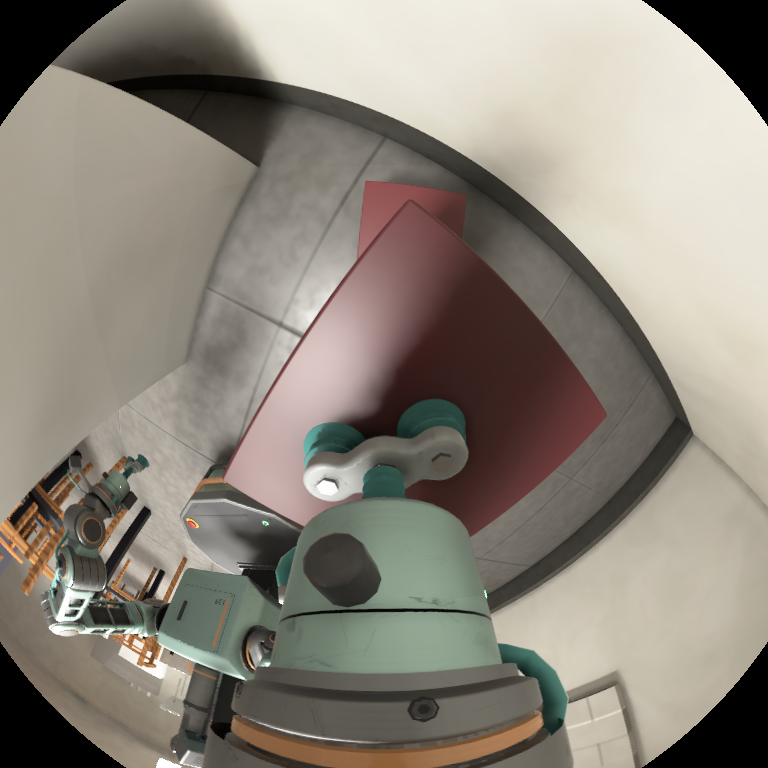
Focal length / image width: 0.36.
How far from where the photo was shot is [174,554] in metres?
1.271

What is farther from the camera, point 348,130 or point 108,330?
point 348,130

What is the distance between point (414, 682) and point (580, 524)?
1637mm

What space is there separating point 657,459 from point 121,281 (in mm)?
1936

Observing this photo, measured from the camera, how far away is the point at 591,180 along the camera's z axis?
246 millimetres

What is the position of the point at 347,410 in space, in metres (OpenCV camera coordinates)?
(-0.016, 0.012, 0.124)

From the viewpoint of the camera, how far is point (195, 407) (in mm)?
780

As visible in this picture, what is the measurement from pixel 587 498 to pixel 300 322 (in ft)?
4.590

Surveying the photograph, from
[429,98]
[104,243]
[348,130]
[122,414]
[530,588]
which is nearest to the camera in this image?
[104,243]

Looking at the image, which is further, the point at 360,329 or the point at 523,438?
the point at 523,438

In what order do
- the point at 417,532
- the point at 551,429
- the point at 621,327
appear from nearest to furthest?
the point at 417,532 < the point at 551,429 < the point at 621,327

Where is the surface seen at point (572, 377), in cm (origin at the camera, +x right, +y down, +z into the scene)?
(9.5, -0.3, 11.9)

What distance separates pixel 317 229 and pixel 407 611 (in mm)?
698

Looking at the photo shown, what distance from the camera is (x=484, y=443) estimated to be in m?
0.133

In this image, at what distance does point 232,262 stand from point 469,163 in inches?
24.09

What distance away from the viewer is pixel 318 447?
0.381 feet

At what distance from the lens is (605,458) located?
890 millimetres

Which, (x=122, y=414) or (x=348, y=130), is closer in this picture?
(x=348, y=130)

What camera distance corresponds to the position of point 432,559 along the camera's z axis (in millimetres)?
49

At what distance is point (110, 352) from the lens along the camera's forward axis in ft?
1.147

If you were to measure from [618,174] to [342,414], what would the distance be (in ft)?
1.422

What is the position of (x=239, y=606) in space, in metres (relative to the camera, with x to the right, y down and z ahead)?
(-0.331, 0.510, 0.434)

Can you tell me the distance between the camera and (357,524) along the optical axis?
0.185 ft
